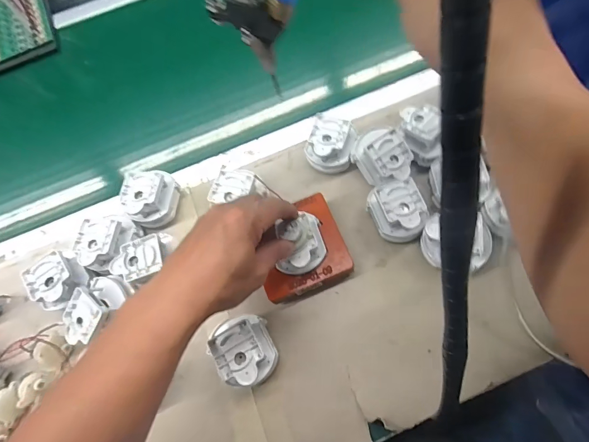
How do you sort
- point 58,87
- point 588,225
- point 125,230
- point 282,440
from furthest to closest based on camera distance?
point 58,87 > point 125,230 > point 282,440 > point 588,225

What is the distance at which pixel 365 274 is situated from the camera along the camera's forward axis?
1.335ft

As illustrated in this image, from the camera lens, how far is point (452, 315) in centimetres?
21.3

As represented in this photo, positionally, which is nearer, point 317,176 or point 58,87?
point 317,176

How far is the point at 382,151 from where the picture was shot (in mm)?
410

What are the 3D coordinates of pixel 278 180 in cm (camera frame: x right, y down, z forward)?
(-2.0, -5.3, 47.5)

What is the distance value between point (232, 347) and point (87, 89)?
0.708 metres

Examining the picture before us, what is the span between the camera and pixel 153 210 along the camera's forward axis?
447 millimetres

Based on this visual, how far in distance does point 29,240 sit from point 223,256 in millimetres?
365

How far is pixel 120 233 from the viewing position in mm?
437

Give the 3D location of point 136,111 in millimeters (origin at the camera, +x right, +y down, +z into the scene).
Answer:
(-380, -267, 917)

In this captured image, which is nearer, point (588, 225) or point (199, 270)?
point (588, 225)

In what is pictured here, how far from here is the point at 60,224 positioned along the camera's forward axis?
507 mm

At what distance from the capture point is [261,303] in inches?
16.56

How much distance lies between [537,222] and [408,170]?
211mm

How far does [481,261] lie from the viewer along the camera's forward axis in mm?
360

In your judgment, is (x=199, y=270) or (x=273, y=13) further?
(x=199, y=270)

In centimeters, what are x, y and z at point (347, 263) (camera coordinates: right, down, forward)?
(5.9, 4.6, 39.1)

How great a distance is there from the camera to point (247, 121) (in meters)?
1.008

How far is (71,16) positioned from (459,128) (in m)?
0.824

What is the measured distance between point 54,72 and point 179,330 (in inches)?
27.50

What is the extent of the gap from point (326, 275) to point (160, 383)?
0.189 m

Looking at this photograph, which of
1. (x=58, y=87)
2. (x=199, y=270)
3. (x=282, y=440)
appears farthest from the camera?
(x=58, y=87)
